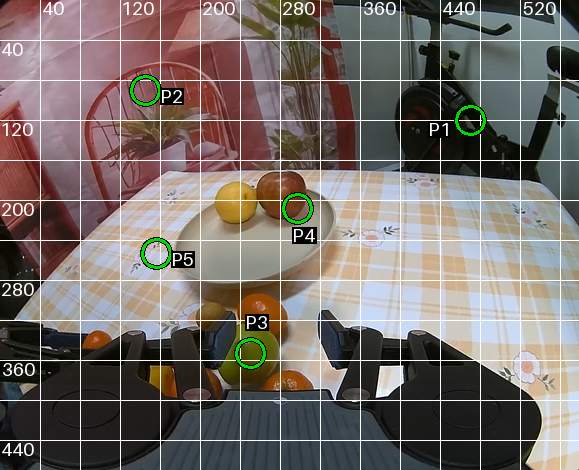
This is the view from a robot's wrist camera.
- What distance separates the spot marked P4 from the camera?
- Estimated at 0.337 m.
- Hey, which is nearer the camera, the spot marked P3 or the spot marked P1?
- The spot marked P3 is closer.
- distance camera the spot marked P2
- It's about 0.557 m away.
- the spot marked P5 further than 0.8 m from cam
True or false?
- False
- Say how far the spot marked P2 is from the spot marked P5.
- Just about 0.500 m.
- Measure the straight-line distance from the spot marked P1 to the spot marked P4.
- I get 1.047 m.
